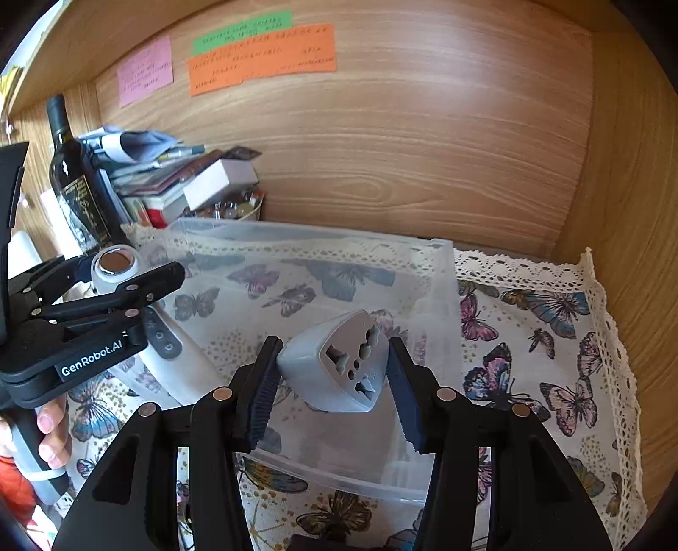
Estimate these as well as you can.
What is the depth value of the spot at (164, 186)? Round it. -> around 25 cm
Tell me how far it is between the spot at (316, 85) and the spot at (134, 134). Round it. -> around 24 cm
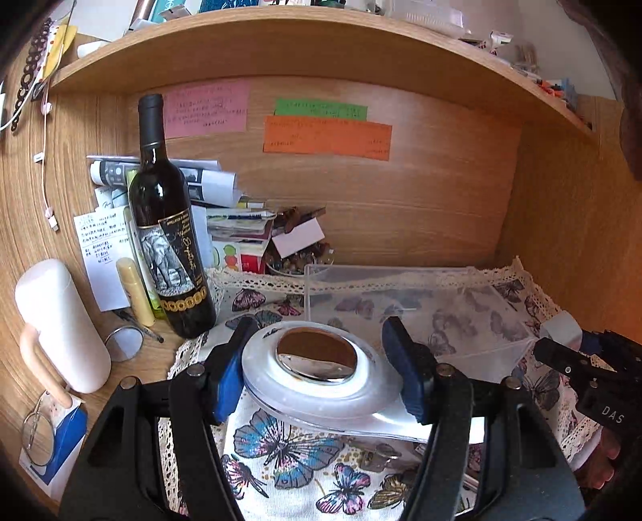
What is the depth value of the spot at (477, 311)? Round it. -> around 35 cm
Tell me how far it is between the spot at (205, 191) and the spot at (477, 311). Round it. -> around 44 cm
